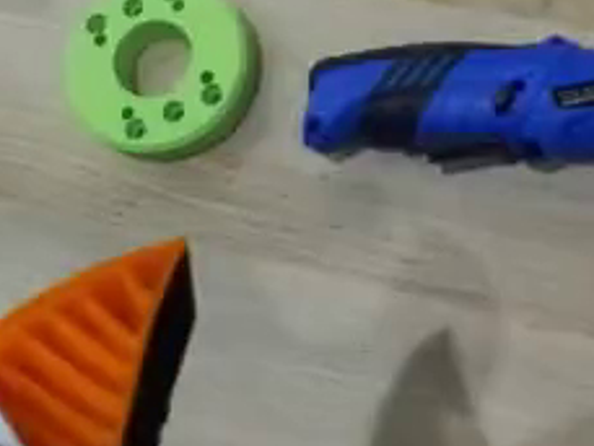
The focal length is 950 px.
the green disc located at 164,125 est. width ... 8 centimeters
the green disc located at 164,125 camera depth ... 43 centimeters
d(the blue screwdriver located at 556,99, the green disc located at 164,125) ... 18 centimeters
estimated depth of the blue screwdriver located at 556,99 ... 39 centimeters
